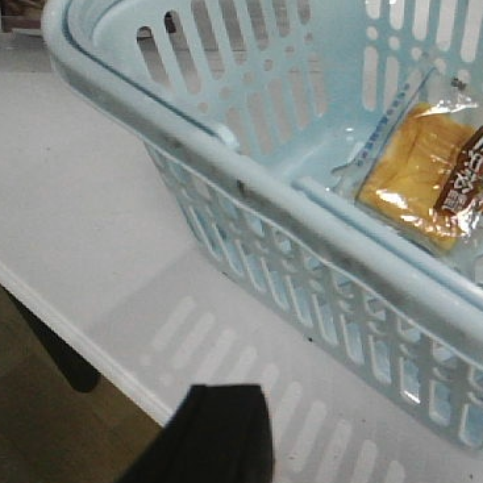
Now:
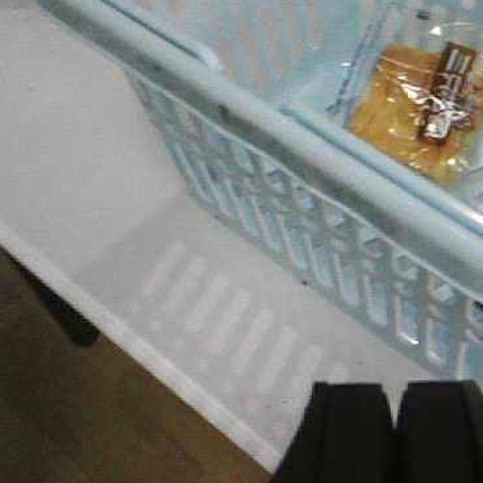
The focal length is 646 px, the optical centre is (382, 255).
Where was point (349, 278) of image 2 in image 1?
[353, 336]
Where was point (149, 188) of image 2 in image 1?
[160, 245]
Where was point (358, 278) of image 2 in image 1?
[363, 338]
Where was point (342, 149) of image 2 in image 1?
[352, 225]
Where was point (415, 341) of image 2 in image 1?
[418, 400]
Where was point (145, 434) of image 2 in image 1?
hidden
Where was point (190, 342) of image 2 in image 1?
hidden
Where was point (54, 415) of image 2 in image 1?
[50, 463]
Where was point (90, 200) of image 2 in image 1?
[102, 257]
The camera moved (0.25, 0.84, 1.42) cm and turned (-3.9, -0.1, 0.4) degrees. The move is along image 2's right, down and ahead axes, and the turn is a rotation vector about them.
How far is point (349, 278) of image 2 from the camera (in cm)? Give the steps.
Same point in image 1: (353, 336)
Lens distortion: small
Corrected for the turn = (353, 336) rotated by (3.9, 0.1, -0.4) degrees = (355, 292)
Shift in y = 292 − 278 = 14 px
Pixels from centre = 292 − 255 = 37 px
Depth = (focal length × move down − pixels from centre × move ahead) ÷ shift = (646 × 0.84 − 37 × 1.42) ÷ 14 = (542.64 − 52.54) ÷ 14 = 490.1 ÷ 14 = 35.0 cm
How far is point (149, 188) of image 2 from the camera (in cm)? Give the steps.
Same point in image 1: (160, 245)
Lens distortion: small
Corrected for the turn = (160, 245) rotated by (3.9, 0.1, -0.4) degrees = (160, 202)
Shift in y = 202 − 188 = 14 px
Pixels from centre = 202 − 255 = -53 px
Depth = (focal length × move down − pixels from centre × move ahead) ÷ shift = (646 × 0.84 − (-53) × 1.42) ÷ 14 = (542.64 − (-75.26)) ÷ 14 = 617.9 ÷ 14 = 44.1 cm
